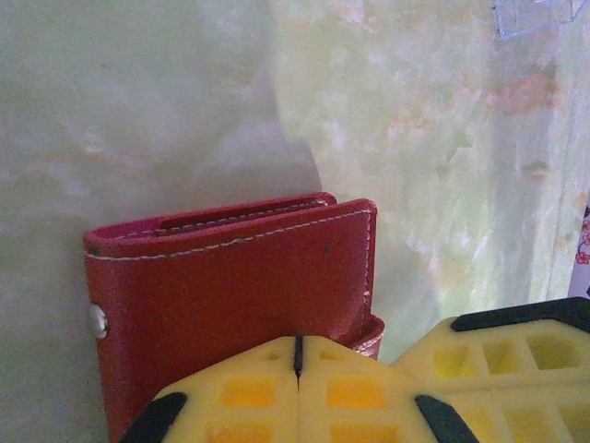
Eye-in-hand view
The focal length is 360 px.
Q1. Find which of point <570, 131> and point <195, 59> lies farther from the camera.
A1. point <570, 131>

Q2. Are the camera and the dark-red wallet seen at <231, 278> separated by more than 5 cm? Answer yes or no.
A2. yes

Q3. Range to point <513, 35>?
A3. ~20.6 cm

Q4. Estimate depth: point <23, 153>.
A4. ~6.3 cm

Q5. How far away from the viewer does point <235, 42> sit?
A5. ~8.7 cm

